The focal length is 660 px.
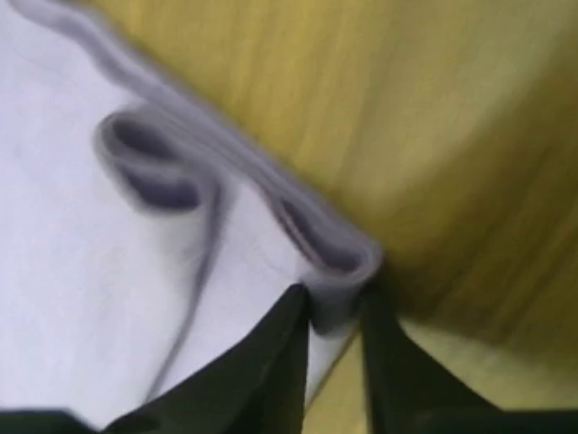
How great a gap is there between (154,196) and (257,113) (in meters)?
0.04

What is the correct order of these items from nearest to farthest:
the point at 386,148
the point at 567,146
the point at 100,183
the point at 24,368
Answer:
1. the point at 567,146
2. the point at 386,148
3. the point at 100,183
4. the point at 24,368

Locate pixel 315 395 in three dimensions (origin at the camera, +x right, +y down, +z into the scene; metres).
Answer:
(0.007, 0.048, 0.178)

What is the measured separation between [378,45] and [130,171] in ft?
0.24

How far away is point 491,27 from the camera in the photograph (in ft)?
0.36

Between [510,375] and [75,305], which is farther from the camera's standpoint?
[75,305]

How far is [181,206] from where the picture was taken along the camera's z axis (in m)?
0.17

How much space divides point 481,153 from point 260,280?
0.07m

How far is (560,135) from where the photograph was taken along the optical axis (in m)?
0.11

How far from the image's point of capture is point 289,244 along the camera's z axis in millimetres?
150

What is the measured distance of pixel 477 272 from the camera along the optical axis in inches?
5.12

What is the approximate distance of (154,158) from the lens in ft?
0.55

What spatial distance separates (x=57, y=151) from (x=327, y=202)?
95mm

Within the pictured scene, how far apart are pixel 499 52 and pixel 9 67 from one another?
5.96 inches

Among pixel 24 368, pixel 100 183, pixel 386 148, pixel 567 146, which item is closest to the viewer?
pixel 567 146

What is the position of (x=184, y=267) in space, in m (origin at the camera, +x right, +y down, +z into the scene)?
(-0.027, 0.013, 0.178)

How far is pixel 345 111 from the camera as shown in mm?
136

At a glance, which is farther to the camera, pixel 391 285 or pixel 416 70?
pixel 391 285

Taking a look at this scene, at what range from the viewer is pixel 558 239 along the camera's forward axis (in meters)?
0.12

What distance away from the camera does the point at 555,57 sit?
10.4 cm

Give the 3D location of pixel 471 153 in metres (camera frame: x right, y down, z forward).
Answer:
(0.034, -0.012, 0.121)
